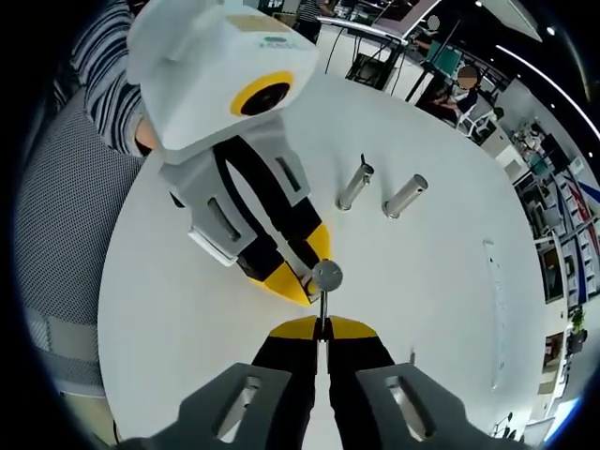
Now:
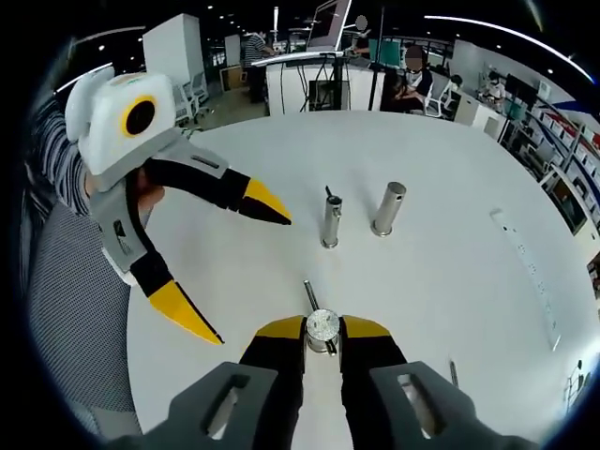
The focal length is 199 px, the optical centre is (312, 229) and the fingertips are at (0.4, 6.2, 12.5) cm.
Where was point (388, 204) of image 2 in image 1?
[407, 192]
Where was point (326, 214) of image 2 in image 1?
[354, 178]
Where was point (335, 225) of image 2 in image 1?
[356, 191]
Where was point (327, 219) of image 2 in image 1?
[352, 183]
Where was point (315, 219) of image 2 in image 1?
[336, 180]
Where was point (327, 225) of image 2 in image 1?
[350, 188]
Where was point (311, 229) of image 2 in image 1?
[330, 187]
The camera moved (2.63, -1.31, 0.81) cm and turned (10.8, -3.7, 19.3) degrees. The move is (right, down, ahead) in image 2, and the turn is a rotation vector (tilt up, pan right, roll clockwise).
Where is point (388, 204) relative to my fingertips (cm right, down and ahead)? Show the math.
Same point in image 1: (407, 192)
Lens distortion: too large to triangulate
Depth ≈ 18.7 cm
Right of the camera ≈ 7.6 cm
Down from the camera ≈ -2.5 cm
From the fingertips = (right, down, depth) − fingertips = (7.6, -2.5, 18.7) − (0.4, 6.2, 12.5) = (7.2, -8.7, 6.2) cm
Is that point where the fingertips would close? no
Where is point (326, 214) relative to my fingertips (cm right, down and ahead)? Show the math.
Same point in image 1: (354, 178)
Lens distortion: small
With the camera's turn undone = (354, 178) rotated by (-10.8, 3.7, -19.3) degrees = (353, 203)
Parallax in x = 353 − 326 = 27 px
Pixels from centre = 353 − 312 = 41 px
Depth = (focal length × move right − pixels from centre × move ahead) / parallax = (199 × 2.63 − 41 × 0.81) / 27 = (523.37 − 33.21) / 27 = 490.16 / 27 = 18.2 cm
Right of the camera = (x − centre x) × depth / focal length = (326 − 312) × 18.2 / 199 = 1.3 cm
Down from the camera = (y − centre y) × depth / focal length = (214 − 229) × 18.2 / 199 = -1.4 cm
From the fingertips = (right, down, depth) − fingertips = (1.3, -1.4, 18.2) − (0.4, 6.2, 12.5) = (0.9, -7.6, 5.7) cm
Is that point where the fingertips would close? no
